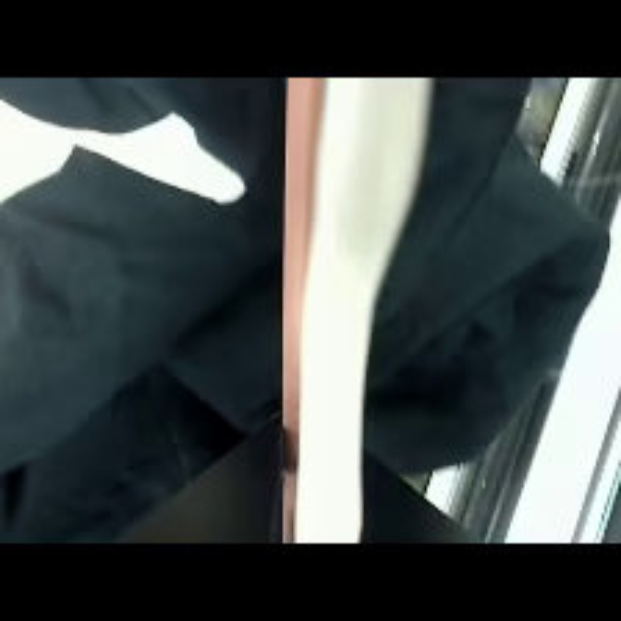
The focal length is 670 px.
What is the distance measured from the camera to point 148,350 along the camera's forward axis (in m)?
0.26

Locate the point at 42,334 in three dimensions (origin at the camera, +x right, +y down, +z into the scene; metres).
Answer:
(-0.092, 0.004, 0.249)

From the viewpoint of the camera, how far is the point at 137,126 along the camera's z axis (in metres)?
0.28

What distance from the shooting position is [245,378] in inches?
10.45

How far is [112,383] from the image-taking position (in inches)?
10.07

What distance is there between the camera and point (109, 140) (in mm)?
276

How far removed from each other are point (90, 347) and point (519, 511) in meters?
0.21

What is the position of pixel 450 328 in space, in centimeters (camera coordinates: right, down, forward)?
(6.5, 0.2, 26.8)

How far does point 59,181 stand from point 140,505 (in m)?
0.13

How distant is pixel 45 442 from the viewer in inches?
10.27

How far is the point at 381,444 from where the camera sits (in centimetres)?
28.8

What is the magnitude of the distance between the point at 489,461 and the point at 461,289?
10.3 cm

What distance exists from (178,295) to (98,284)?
3.0 cm

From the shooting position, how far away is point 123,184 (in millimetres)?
262

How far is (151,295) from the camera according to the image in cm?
25.5

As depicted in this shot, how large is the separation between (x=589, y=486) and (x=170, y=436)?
19.9 cm

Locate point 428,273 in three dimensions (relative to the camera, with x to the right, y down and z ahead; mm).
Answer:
(55, -19, 263)

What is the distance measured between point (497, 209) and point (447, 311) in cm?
4.4
